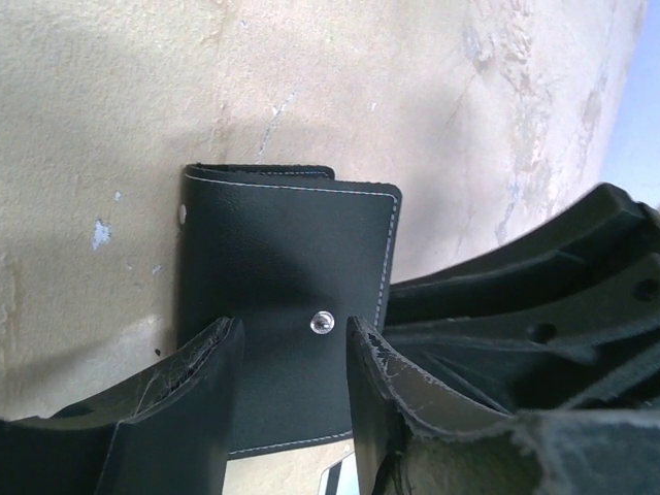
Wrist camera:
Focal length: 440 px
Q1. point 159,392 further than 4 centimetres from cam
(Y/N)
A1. Y

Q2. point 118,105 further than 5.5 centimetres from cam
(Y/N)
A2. Y

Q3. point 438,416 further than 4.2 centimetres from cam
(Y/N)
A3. Y

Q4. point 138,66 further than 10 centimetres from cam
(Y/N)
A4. Y

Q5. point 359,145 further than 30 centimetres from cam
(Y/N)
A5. N

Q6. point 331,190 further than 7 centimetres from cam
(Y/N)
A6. Y

